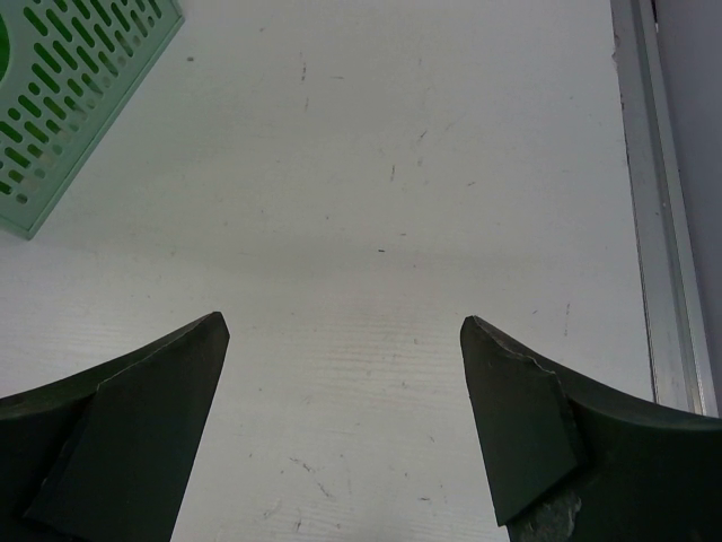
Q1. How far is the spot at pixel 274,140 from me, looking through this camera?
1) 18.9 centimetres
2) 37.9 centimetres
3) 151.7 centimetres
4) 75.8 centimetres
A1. 2)

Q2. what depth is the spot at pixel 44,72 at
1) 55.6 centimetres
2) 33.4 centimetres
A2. 2)

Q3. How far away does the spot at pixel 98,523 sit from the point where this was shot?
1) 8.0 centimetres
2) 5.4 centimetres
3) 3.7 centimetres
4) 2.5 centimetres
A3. 1)

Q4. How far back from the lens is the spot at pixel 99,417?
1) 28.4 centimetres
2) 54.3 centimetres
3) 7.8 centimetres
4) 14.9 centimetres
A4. 3)

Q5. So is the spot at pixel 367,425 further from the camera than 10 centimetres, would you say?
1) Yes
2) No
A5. 1)

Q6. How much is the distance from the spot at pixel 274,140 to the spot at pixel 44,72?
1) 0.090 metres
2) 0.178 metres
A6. 2)

